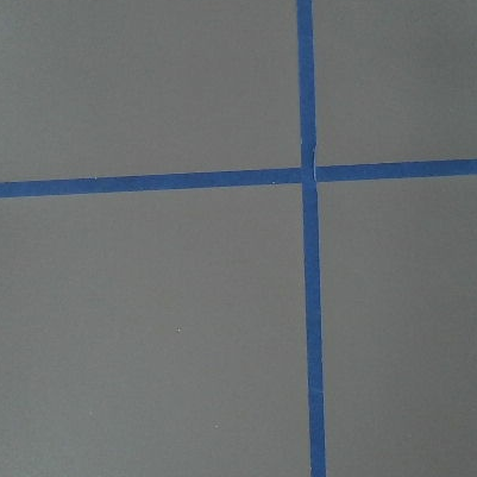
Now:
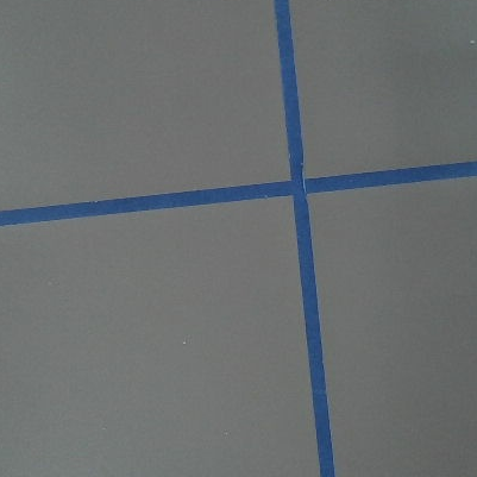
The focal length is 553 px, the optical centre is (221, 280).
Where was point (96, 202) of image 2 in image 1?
[96, 179]
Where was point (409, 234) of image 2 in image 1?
[422, 232]
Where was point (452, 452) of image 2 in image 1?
[451, 461]
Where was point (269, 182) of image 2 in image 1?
[278, 168]
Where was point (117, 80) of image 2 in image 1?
[124, 50]
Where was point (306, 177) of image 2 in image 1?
[317, 165]
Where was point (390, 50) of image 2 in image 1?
[416, 33]
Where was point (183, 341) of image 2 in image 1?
[178, 329]
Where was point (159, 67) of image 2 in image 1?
[170, 39]
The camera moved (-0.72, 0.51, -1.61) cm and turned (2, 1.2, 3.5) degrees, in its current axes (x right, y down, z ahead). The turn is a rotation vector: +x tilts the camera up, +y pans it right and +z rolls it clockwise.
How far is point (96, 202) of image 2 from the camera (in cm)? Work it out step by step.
Same point in image 1: (96, 179)
Lens distortion: small
Without the rotation = (96, 179) rotated by (-2, -1.2, -3.5) degrees = (79, 207)
Shift in x = 79 - 96 = -17 px
Pixels from centre = 79 - 221 = -142 px
Depth = (focal length · move right - pixels from centre · move ahead) / shift = (553 · (-0.72) - (-142) · (-1.61)) / (-17) = (-398.16 - 228.62) / (-17) = -626.78 / (-17) = 36.9 cm
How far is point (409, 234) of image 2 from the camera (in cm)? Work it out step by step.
Same point in image 1: (422, 232)
Lens distortion: small
Without the rotation = (422, 232) rotated by (-2, -1.2, -3.5) degrees = (406, 240)
Shift in y = 240 - 234 = 6 px, too small to triangulate
Depth by eye ≈ 36.8 cm
